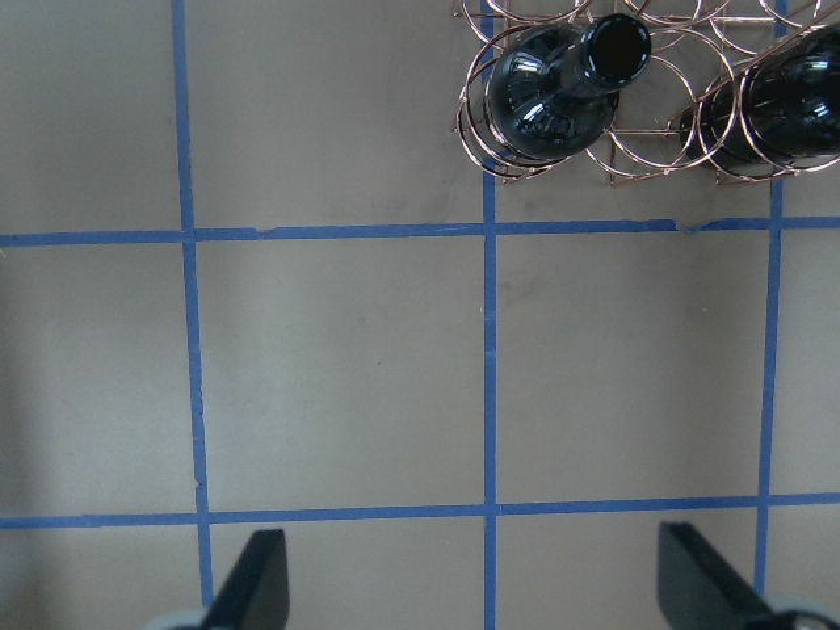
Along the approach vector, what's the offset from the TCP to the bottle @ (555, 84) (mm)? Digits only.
156
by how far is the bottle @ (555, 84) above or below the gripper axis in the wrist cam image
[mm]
up 154
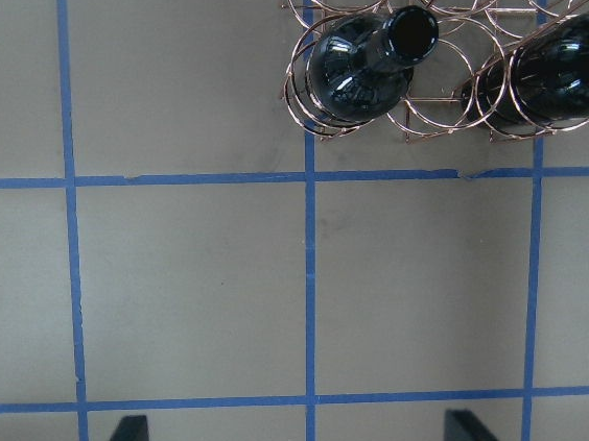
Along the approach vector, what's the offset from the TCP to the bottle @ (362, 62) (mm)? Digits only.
156
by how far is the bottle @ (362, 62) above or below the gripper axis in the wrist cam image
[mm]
up 154
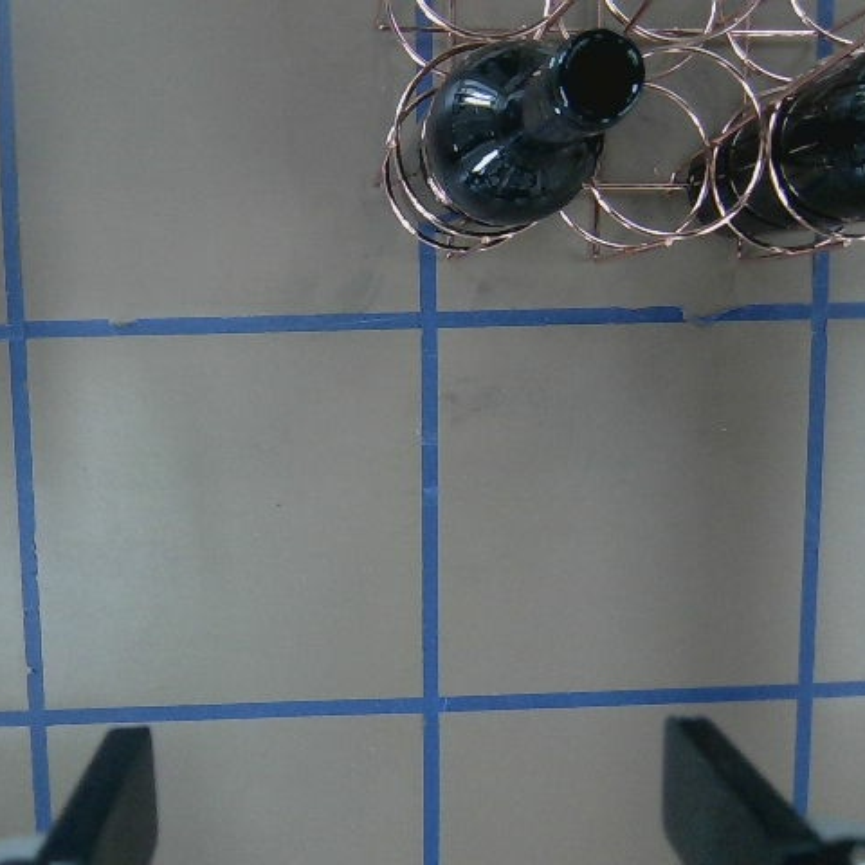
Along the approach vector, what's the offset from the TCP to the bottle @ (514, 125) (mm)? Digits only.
161
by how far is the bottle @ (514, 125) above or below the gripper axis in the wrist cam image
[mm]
up 152
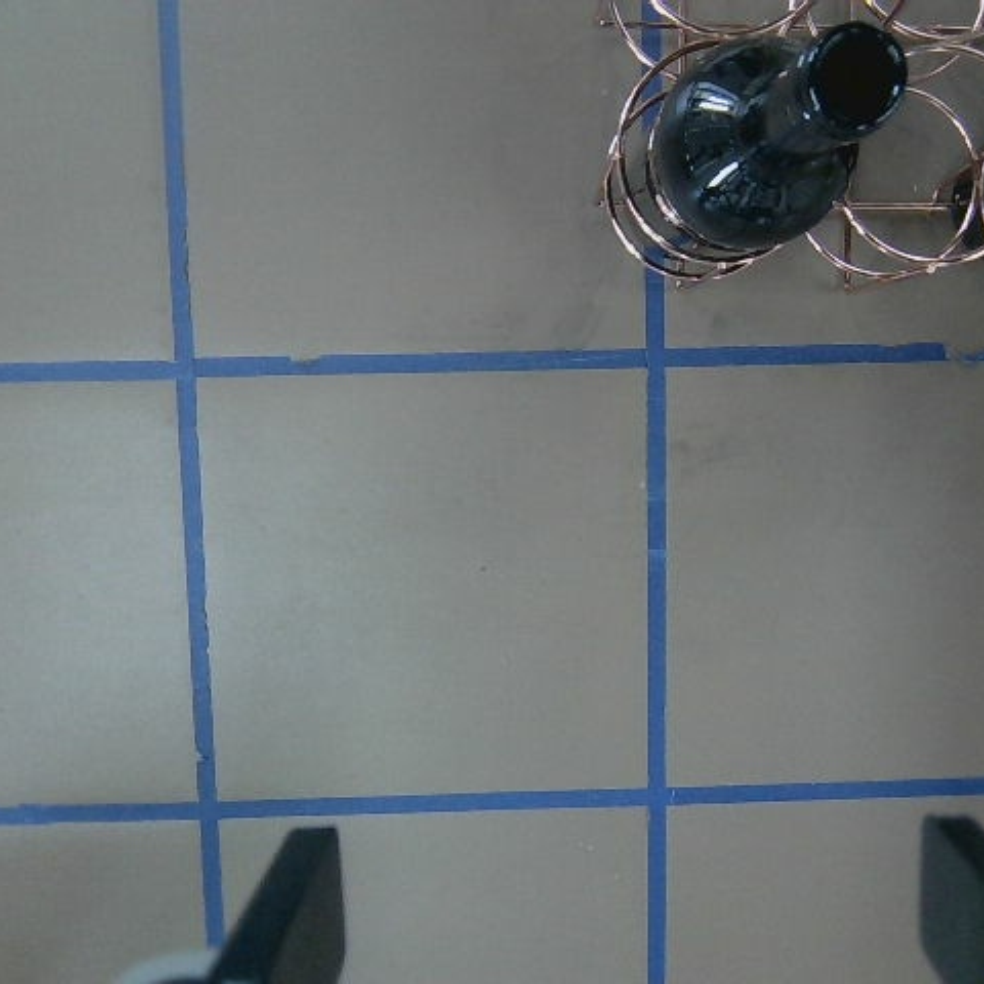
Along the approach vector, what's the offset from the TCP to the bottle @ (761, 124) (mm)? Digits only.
154
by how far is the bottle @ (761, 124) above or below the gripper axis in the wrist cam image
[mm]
up 156
